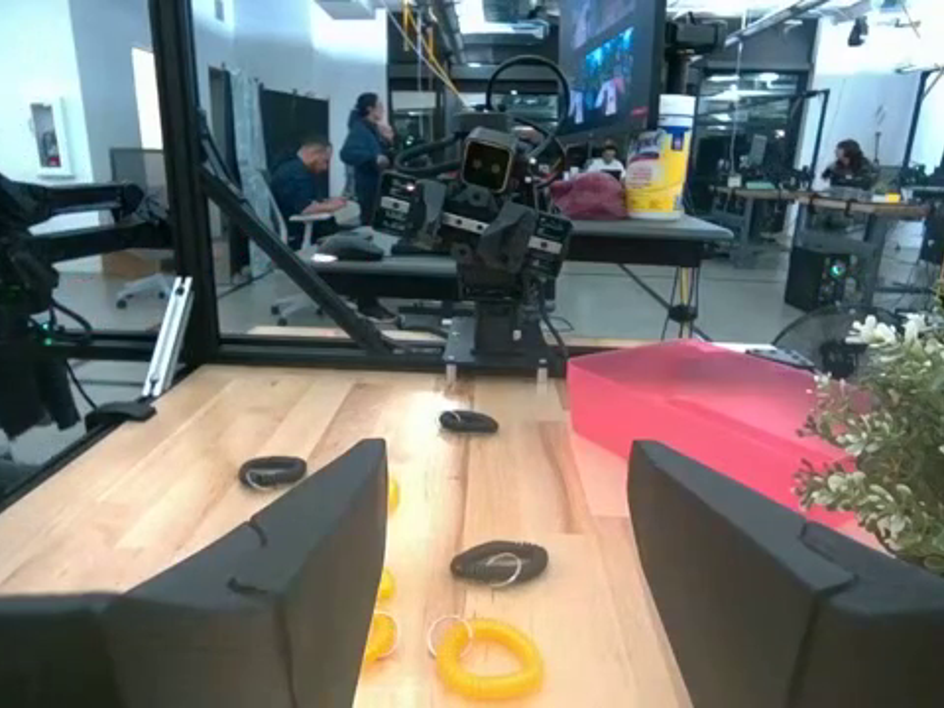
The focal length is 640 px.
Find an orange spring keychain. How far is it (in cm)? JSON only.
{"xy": [484, 628], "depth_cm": 35.2}
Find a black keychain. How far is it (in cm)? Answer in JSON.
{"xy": [502, 563], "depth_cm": 40.7}
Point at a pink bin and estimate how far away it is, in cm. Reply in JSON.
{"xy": [699, 396], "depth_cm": 69.9}
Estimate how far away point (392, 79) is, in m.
4.693
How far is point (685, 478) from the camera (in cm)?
8.8
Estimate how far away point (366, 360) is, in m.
0.778
